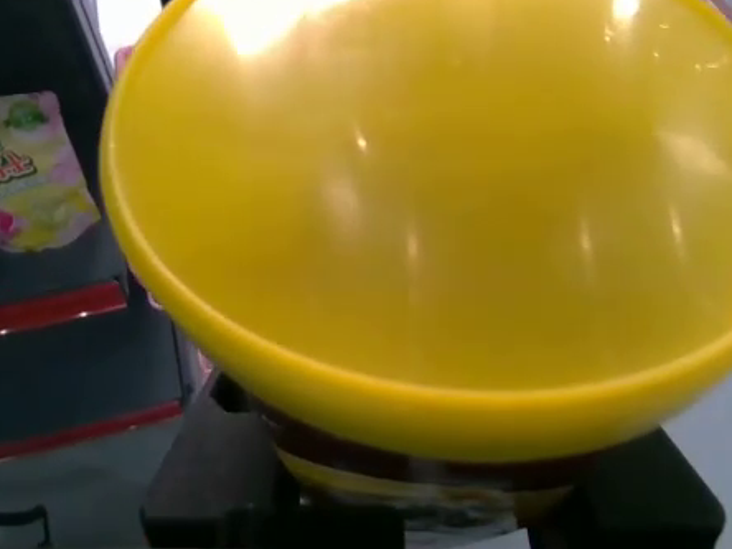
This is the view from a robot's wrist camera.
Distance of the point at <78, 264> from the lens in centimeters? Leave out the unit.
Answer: 69
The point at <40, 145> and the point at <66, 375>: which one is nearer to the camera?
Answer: point at <40, 145>
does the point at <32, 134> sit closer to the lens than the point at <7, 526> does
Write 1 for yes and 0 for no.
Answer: 1
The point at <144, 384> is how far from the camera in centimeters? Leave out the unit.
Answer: 102
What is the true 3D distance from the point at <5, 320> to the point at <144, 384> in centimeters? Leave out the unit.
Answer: 38
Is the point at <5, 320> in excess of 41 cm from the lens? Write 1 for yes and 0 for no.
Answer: 1
